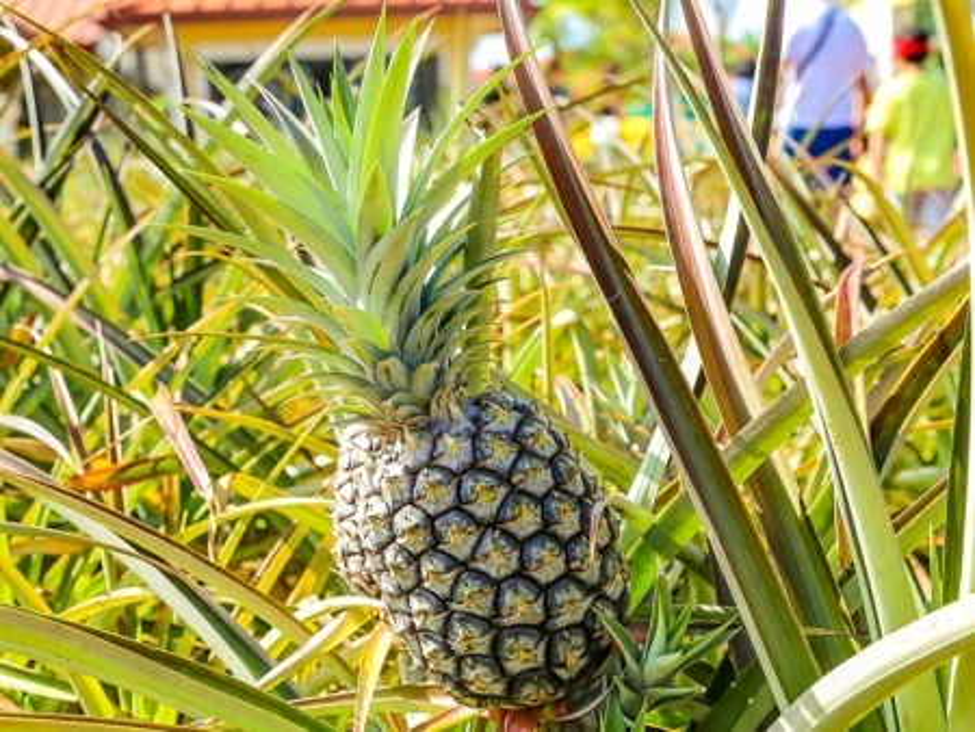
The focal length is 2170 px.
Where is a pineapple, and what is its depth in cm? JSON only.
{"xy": [410, 393], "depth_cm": 100.4}
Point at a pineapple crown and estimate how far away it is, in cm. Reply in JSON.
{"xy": [365, 224], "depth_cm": 97.8}
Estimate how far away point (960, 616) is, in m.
0.805
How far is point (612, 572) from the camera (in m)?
1.003
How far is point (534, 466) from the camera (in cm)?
98.9
